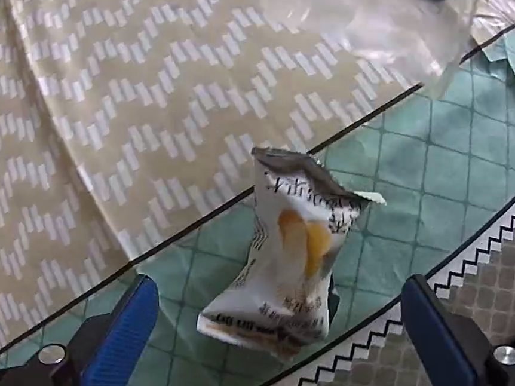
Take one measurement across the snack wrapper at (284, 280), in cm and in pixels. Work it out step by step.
Real size ≈ 7.9 cm
Edges: (262, 351), (322, 165)
Size in the image = √((322 − 262)² + (351 − 165)²) = 195 px
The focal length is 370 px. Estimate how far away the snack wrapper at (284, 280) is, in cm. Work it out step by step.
Distance from the camera = focal length × real size / size in the image = 370 × 7.9 / 195 = 15.0 cm
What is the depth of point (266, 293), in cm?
14.3
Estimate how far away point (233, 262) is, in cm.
17.1
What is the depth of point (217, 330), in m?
0.140
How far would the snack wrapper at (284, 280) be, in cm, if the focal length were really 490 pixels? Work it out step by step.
Distance from the camera = focal length × real size / size in the image = 490 × 7.9 / 195 = 19.9 cm
